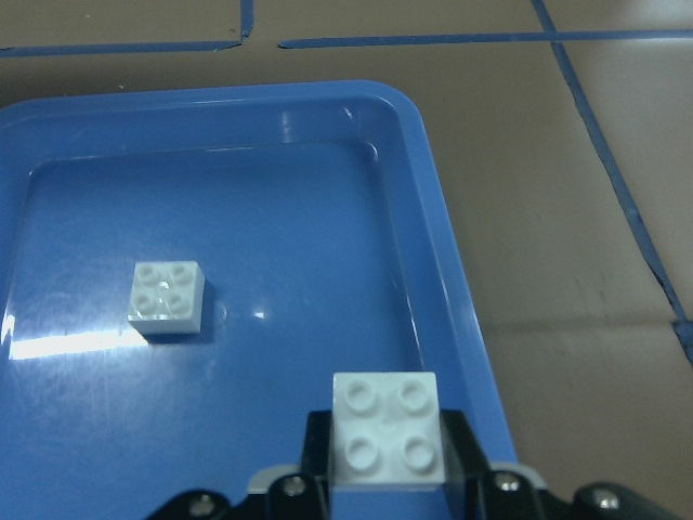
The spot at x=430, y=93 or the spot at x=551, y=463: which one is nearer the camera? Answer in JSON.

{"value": "spot at x=551, y=463"}

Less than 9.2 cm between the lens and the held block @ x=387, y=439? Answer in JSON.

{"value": false}

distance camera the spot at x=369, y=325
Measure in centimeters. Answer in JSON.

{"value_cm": 27.3}

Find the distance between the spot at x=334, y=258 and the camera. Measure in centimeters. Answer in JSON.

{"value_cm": 29.2}

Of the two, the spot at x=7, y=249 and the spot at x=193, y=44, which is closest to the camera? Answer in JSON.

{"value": "spot at x=7, y=249"}

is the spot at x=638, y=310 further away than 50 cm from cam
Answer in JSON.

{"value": false}

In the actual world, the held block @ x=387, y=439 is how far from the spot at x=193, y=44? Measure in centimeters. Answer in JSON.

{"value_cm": 33.8}

